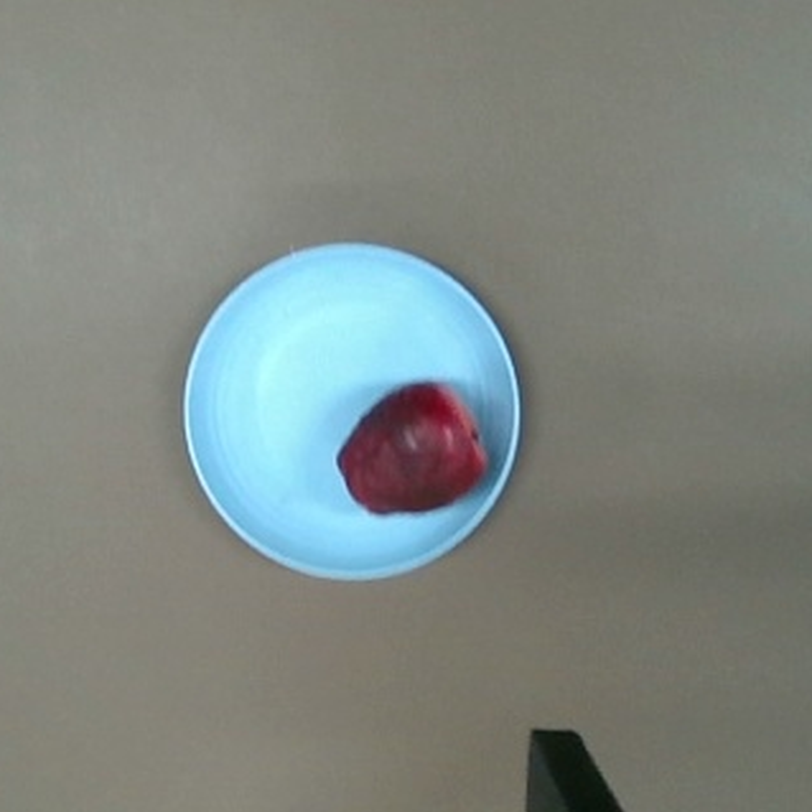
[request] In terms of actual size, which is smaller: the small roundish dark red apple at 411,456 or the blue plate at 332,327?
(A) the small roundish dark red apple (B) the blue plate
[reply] (A)
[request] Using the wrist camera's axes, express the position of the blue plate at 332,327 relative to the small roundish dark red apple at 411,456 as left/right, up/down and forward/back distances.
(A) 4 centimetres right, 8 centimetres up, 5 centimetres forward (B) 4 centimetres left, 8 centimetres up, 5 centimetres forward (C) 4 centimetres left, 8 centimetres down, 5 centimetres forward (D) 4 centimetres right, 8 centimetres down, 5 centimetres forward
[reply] (B)
